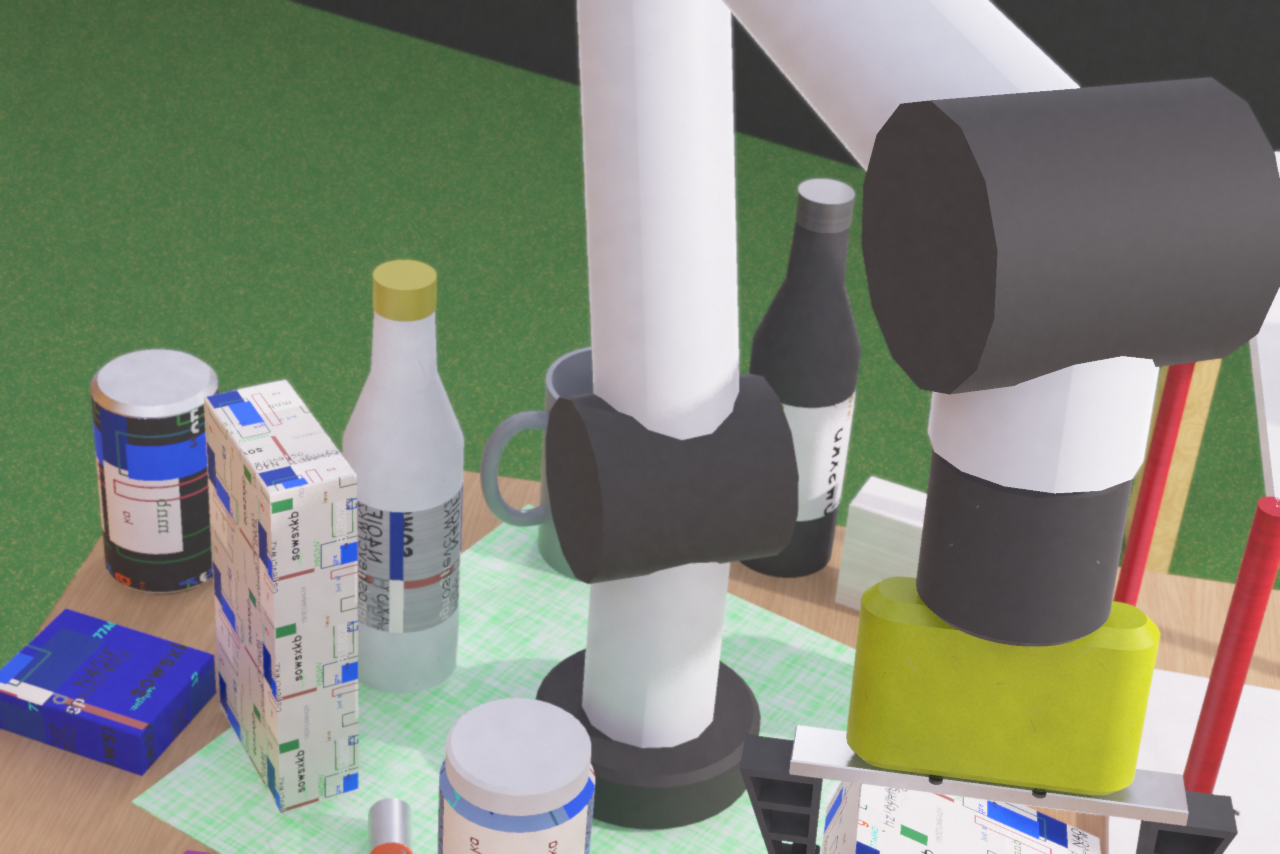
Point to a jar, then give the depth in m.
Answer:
(516,782), 0.847 m

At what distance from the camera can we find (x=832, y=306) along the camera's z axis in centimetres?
111.3

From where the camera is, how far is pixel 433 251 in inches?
134.16

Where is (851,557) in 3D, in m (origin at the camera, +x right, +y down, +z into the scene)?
(0.117, 0.072, 1.154)

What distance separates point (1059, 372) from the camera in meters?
0.602

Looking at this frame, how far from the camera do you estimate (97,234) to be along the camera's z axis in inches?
132.99

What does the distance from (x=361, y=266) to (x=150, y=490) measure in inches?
89.66

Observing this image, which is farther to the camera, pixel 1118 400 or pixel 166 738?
pixel 166 738

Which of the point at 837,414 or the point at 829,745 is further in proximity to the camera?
the point at 837,414

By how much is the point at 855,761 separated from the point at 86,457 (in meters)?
2.296

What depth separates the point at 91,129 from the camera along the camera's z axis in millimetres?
3709

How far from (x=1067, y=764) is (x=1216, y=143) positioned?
0.210 meters

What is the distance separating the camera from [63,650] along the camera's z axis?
105.2 cm

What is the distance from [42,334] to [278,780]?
2.253 metres

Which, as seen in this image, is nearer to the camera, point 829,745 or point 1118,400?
point 1118,400

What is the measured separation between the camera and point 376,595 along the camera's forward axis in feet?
3.442

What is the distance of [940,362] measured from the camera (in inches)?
23.77

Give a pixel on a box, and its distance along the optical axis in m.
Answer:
(285,592), 0.931 m

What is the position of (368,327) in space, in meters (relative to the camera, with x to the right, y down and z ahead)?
(-0.416, -0.153, 3.185)
